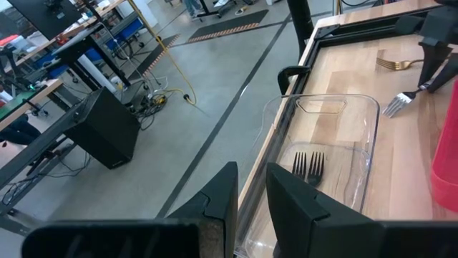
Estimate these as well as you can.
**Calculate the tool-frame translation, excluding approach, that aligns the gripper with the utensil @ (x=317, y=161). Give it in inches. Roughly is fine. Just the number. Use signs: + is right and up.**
(+5, -5)

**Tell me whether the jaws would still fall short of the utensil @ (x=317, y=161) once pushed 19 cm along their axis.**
yes

